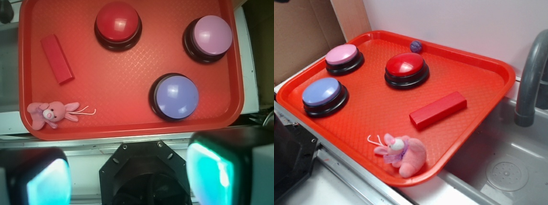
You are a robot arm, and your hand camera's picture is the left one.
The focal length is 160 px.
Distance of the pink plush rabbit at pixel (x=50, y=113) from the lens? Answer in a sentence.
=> Looking through the camera, the pink plush rabbit at pixel (x=50, y=113) is about 24.9 cm away.
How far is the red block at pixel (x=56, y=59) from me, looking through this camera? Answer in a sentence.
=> The distance from the camera to the red block at pixel (x=56, y=59) comes out to 27.2 cm.
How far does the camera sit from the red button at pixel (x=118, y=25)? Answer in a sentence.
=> The estimated depth of the red button at pixel (x=118, y=25) from the camera is 25.9 cm.
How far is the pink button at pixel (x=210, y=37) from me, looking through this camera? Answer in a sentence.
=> The camera is separated from the pink button at pixel (x=210, y=37) by 27.0 cm.
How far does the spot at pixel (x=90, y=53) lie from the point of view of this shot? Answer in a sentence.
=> Seen from the camera, the spot at pixel (x=90, y=53) lies at a depth of 28.6 cm.
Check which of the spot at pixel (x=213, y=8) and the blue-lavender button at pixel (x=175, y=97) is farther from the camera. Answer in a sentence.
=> Checking the spot at pixel (x=213, y=8) against the blue-lavender button at pixel (x=175, y=97), the farther from the camera turns out to be the spot at pixel (x=213, y=8).
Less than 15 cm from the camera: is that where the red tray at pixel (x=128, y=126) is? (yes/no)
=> No.
